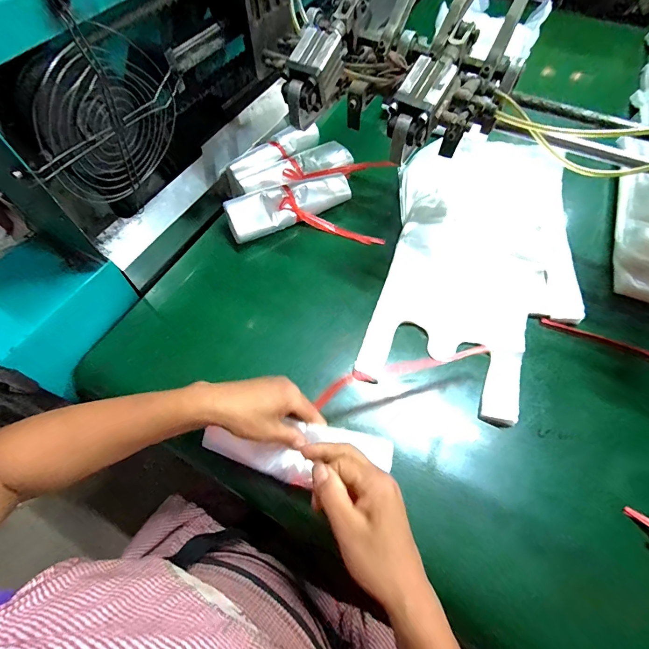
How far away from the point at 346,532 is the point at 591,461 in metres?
0.320

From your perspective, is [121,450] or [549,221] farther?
[549,221]

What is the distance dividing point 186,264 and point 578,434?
57.3 centimetres

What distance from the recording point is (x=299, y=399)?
363mm

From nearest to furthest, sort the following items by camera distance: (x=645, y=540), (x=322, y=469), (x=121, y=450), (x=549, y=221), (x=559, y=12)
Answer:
(x=322, y=469) < (x=121, y=450) < (x=645, y=540) < (x=549, y=221) < (x=559, y=12)

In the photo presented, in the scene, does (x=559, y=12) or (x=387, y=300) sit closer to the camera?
(x=387, y=300)

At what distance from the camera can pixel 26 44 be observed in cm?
27.9

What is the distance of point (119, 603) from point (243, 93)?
27.15 inches

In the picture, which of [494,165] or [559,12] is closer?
[494,165]

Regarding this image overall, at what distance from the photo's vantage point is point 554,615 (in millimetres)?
332

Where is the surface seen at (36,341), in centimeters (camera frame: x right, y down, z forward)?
(-34.1, 2.0, 41.1)

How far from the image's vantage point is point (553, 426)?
16.43 inches

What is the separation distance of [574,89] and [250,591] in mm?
1653

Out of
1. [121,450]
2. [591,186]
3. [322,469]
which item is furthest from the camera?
[591,186]

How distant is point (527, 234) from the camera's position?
0.516 m

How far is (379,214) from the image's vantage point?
562mm

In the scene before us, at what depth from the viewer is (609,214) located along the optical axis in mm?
556

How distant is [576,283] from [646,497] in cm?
27.1

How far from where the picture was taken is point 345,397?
43.7 cm

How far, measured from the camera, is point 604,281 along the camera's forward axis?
0.509m

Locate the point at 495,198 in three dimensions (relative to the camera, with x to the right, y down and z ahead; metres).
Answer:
(0.266, -0.196, 0.540)

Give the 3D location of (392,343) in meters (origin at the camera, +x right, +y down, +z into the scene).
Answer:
(0.092, 0.026, 0.471)

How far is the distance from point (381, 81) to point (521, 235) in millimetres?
292
